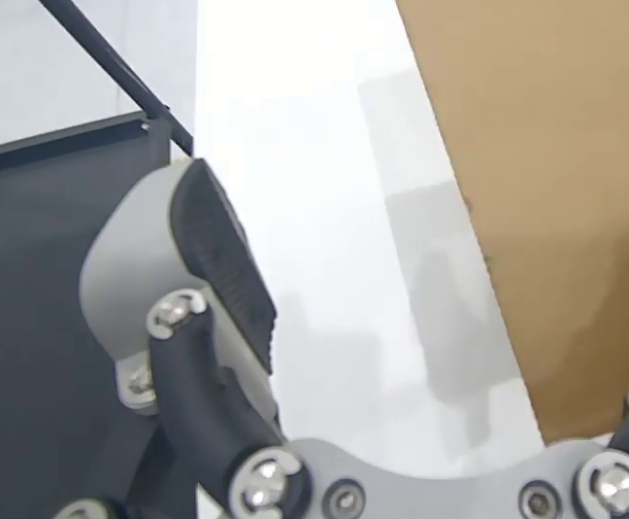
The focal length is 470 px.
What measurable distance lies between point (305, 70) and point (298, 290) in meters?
0.174

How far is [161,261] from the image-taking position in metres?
0.092

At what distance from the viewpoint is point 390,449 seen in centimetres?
26.5

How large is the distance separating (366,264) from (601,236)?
0.186m

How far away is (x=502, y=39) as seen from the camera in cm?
14.8

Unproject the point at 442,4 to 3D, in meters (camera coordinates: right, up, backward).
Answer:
(0.046, 0.097, -0.159)

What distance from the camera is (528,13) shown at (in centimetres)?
14.8

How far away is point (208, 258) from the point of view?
0.333 feet

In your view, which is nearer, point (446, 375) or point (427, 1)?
point (427, 1)

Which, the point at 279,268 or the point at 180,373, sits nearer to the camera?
the point at 180,373

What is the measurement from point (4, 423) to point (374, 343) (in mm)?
493

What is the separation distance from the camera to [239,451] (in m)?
0.074

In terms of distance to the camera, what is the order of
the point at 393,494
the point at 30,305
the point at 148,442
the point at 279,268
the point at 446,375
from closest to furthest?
1. the point at 393,494
2. the point at 148,442
3. the point at 446,375
4. the point at 279,268
5. the point at 30,305

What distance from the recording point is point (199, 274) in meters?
0.095

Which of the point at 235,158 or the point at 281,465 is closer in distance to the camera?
the point at 281,465

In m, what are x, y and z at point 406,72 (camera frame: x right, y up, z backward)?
(0.067, 0.143, -0.338)

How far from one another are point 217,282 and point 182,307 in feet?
0.044

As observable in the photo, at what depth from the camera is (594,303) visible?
0.118 m

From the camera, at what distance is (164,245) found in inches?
3.64

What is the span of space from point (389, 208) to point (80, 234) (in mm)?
490

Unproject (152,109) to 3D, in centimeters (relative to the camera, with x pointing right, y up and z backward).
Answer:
(-21.7, 20.3, -66.7)

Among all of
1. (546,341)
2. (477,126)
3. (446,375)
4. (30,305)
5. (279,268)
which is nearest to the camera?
(546,341)

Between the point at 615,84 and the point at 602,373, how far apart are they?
0.307ft
